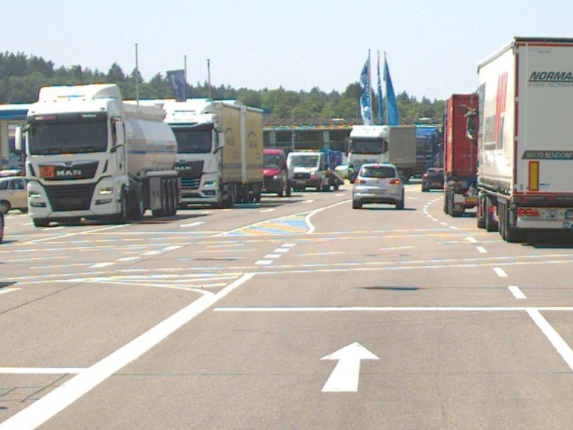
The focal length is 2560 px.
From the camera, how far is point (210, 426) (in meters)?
15.7

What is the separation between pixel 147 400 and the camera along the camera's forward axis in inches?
686

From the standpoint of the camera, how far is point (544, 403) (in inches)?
668

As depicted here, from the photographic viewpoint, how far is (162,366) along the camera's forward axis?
2033 cm

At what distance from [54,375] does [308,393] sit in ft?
8.07

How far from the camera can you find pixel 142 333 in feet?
78.9

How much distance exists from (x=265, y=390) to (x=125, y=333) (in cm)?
615

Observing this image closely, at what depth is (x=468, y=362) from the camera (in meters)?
20.3

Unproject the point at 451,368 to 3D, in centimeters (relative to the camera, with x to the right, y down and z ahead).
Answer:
(129, 119, 2000)

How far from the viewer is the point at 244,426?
15.6 metres

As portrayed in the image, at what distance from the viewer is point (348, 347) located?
22176 mm

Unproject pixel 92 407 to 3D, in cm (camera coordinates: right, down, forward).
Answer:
(-125, 124, 1668)

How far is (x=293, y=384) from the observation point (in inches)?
734

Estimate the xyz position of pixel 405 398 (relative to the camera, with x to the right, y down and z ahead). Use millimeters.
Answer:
(807, 1238, 17381)

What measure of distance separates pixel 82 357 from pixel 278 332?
3579 millimetres
